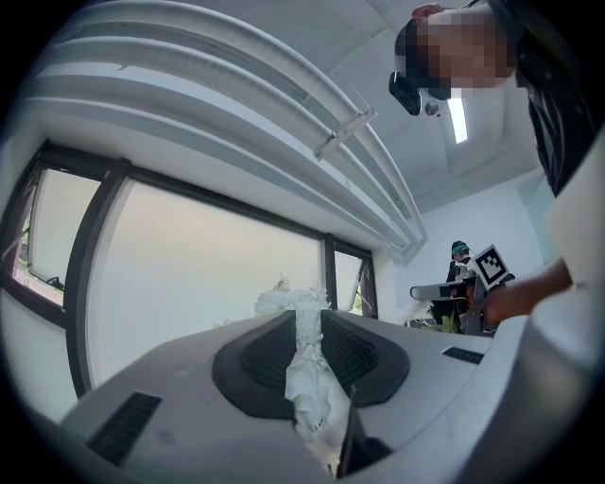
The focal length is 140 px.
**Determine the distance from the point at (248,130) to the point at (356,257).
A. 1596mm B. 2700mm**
A

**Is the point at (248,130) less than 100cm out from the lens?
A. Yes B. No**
A

